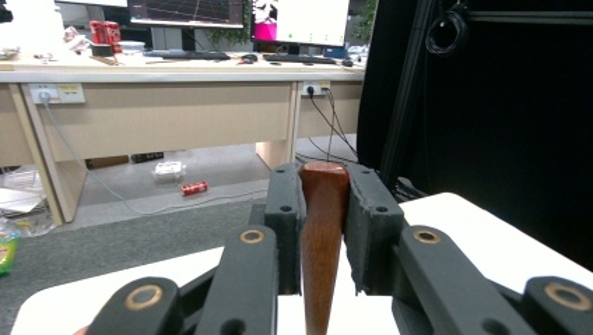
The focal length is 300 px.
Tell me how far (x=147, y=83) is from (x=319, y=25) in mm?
1137

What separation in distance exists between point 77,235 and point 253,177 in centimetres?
101.2

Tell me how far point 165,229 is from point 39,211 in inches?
24.52

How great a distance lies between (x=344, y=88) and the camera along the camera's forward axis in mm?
1797

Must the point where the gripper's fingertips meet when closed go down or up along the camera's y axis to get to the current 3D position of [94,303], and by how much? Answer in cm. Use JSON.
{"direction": "down", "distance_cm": 16.5}

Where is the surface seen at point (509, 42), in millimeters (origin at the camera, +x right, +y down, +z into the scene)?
(816, -479, 1143)

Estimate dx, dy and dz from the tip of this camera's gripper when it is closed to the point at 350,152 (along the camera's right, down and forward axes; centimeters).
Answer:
(44.1, -13.3, 238.3)

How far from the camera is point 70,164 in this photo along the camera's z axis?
5.192ft

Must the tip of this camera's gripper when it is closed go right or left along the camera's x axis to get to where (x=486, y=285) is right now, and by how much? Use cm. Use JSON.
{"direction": "right", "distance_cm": 2.5}

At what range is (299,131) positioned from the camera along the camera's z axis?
183.6cm

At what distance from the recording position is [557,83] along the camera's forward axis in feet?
3.408

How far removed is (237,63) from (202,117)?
0.336m

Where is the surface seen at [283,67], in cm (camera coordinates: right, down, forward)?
(-6.6, -53.6, 161.6)

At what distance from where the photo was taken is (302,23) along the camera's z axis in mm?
1883

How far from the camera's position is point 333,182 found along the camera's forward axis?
9.4 cm

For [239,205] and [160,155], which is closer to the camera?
[239,205]

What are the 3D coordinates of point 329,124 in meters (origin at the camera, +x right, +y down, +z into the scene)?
(0.209, -0.267, 1.876)

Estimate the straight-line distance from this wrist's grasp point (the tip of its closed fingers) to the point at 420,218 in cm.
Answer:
55.5

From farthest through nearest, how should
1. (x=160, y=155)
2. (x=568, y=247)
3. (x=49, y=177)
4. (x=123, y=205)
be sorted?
(x=160, y=155) → (x=123, y=205) → (x=49, y=177) → (x=568, y=247)

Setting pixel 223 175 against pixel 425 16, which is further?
pixel 223 175

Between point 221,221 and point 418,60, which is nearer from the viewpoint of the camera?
point 418,60

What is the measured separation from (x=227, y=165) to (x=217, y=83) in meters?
0.821

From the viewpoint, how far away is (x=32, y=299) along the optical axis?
0.381 m

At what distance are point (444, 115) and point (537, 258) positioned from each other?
1055 mm

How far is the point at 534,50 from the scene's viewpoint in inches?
42.54

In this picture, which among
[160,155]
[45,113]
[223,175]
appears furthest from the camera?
[160,155]

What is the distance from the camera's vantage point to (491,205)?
1305 millimetres
